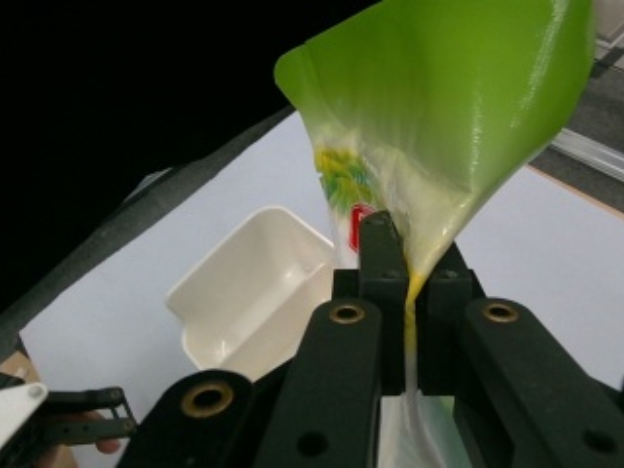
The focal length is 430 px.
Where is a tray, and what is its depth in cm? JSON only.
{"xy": [242, 293], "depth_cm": 39.1}
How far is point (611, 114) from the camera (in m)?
1.41
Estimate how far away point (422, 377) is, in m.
0.08
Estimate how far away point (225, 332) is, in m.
0.39
